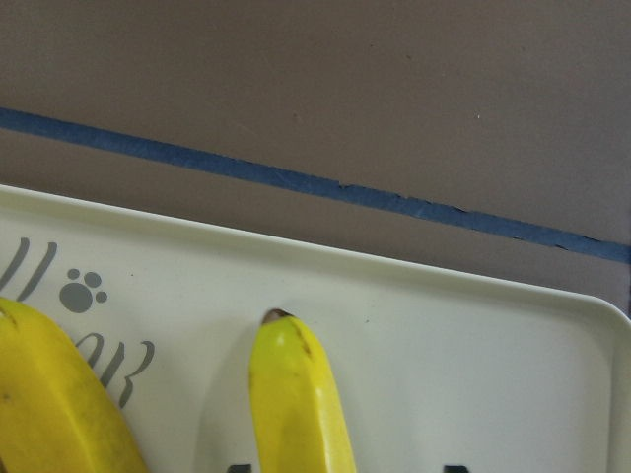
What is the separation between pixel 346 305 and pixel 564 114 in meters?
0.163

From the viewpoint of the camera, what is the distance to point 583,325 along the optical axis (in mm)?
229

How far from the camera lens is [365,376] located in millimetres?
213

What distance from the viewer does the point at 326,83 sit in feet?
0.778

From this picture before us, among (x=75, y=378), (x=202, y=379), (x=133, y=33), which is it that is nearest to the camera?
(x=75, y=378)

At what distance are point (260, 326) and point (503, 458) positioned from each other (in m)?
0.131

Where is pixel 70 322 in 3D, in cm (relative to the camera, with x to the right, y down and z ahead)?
(-10.7, 3.7, 20.0)

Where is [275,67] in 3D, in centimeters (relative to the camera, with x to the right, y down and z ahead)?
(-2.1, -8.8, 23.5)

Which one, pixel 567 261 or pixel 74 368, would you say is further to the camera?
pixel 567 261

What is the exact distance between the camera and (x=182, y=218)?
0.216 metres

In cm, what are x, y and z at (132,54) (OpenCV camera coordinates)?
(-9.0, -9.1, 22.6)

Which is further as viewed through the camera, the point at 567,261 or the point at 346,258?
the point at 567,261

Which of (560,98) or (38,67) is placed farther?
(560,98)

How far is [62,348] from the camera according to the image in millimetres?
180

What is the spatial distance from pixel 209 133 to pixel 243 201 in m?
0.038

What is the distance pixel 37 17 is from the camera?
0.222 metres

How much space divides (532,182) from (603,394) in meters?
0.112

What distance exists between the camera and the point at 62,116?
21.6 cm

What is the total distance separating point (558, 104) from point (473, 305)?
12.5cm

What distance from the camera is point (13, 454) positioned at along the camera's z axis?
161mm

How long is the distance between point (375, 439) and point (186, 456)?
83 mm

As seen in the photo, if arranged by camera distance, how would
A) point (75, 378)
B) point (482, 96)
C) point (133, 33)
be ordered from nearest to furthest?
point (75, 378) < point (133, 33) < point (482, 96)

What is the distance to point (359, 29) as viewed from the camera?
245 mm
